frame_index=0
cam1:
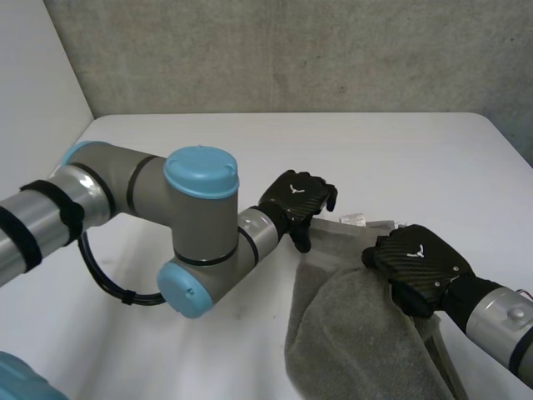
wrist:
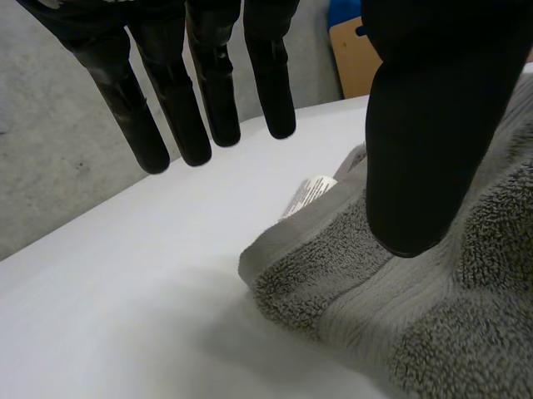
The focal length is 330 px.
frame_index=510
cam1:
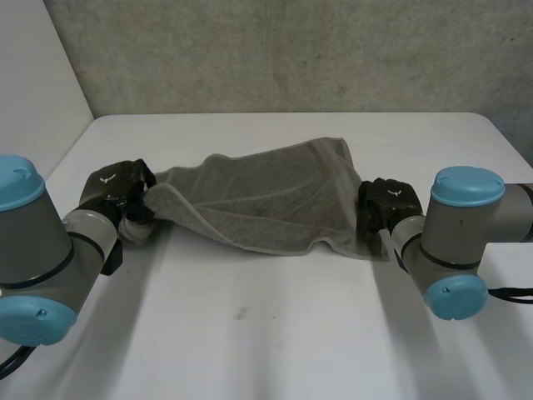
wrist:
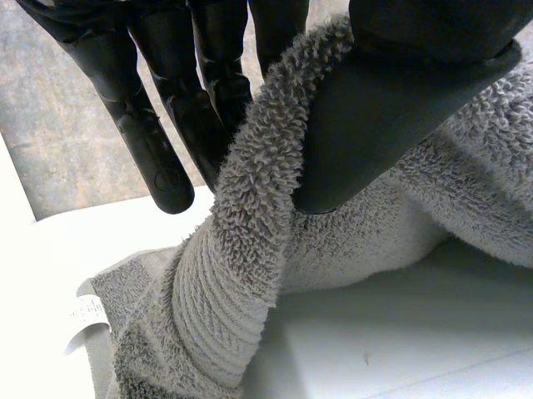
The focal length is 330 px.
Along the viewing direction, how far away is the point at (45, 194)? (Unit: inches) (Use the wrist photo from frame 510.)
24.4 inches.
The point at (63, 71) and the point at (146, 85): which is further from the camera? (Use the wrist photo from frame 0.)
The point at (146, 85).
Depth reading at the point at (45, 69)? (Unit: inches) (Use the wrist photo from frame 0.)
21.2 inches.
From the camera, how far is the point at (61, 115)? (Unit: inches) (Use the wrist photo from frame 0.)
21.9 inches.
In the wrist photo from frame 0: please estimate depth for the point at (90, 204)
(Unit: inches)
23.3 inches.
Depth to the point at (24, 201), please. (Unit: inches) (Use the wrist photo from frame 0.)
20.4 inches.
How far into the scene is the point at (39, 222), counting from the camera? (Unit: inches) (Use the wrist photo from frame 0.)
21.1 inches.
